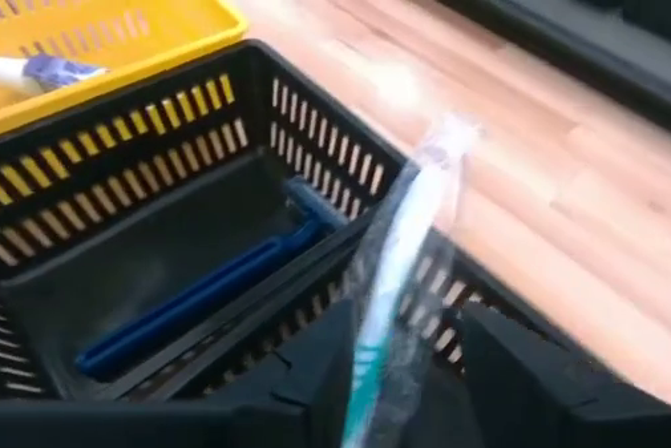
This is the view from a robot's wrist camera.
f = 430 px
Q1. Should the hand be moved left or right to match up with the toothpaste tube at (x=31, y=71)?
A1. left

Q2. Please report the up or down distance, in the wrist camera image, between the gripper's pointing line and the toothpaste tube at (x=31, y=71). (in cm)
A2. up 6.0

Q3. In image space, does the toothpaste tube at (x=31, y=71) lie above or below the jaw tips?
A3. above

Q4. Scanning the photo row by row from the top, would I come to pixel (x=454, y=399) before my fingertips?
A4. no

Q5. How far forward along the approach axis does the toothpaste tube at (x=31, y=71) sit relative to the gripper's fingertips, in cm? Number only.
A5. 13.4

